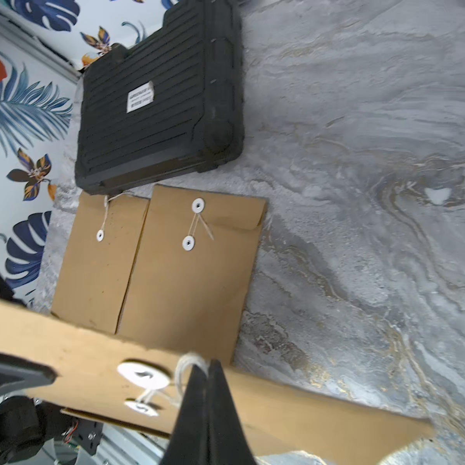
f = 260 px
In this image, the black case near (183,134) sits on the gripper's left.
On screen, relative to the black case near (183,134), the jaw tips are lower.
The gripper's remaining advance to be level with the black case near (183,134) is 356 mm.
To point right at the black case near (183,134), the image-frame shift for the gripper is up.
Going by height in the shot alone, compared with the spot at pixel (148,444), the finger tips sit higher.
